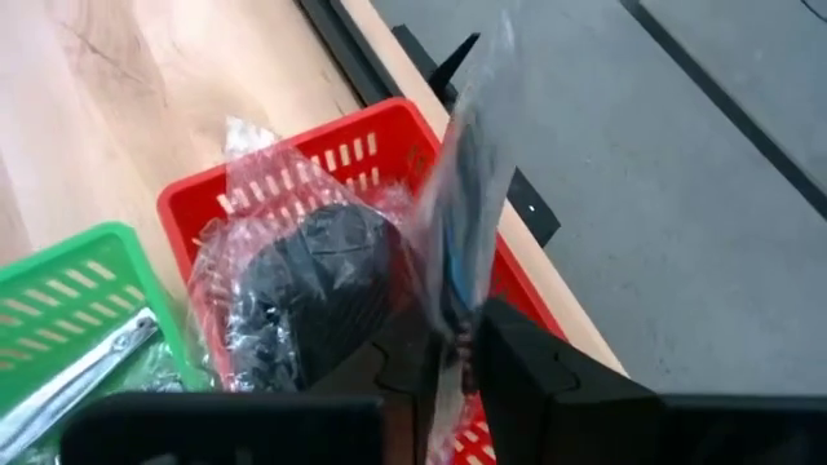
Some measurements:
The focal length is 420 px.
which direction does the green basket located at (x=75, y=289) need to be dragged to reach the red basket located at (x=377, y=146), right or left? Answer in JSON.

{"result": "right"}

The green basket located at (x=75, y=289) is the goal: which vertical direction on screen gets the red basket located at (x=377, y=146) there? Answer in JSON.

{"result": "down"}

